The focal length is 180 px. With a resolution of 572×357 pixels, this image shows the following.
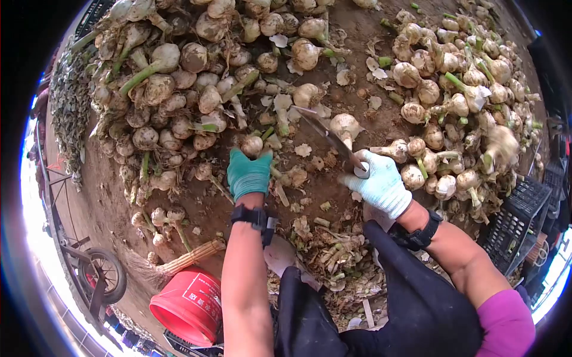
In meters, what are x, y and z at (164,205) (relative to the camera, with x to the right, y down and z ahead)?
(-0.444, 0.069, 0.463)

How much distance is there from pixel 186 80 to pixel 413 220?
42.9 centimetres

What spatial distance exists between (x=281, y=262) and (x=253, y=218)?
21.2 cm

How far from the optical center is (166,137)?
0.978 feet

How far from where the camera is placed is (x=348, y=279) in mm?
492

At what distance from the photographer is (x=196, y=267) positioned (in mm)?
537

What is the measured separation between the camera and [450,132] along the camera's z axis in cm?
29.5

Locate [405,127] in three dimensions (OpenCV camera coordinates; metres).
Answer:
(0.232, -0.129, 0.356)

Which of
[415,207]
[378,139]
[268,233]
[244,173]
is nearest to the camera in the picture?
[415,207]

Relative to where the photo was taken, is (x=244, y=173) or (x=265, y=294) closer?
(x=265, y=294)

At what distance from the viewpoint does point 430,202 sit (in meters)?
0.407

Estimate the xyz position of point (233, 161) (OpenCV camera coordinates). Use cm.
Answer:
(-12.2, -4.0, 30.8)

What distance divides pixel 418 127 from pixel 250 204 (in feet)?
1.303

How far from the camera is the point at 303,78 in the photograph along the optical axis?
330 millimetres

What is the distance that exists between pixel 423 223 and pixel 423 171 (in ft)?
0.526

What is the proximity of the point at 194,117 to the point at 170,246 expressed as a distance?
0.505 metres

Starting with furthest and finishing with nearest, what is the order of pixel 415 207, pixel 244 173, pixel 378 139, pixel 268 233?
pixel 378 139
pixel 268 233
pixel 244 173
pixel 415 207

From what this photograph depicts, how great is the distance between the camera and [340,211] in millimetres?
424

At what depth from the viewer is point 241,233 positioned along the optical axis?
262 mm

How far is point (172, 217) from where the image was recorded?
1.381 ft

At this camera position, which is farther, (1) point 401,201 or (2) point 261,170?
(2) point 261,170

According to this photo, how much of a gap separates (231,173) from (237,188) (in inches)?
1.17

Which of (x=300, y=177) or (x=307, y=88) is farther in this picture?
(x=300, y=177)
